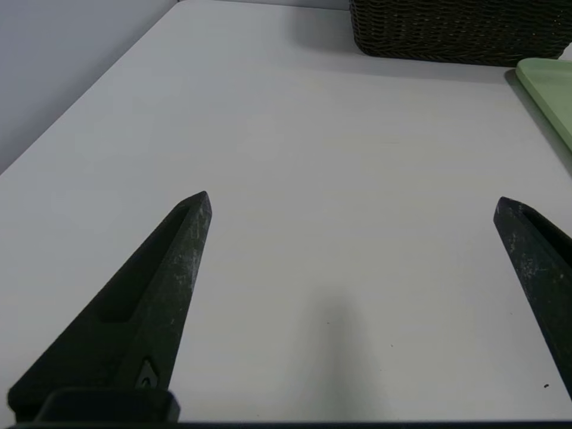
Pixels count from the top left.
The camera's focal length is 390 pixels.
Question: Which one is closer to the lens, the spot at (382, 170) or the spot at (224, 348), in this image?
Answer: the spot at (224, 348)

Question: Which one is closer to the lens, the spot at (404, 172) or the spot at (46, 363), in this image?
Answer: the spot at (46, 363)

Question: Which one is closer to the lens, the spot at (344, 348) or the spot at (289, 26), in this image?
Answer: the spot at (344, 348)

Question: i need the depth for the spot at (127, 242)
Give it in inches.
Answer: 9.3 in

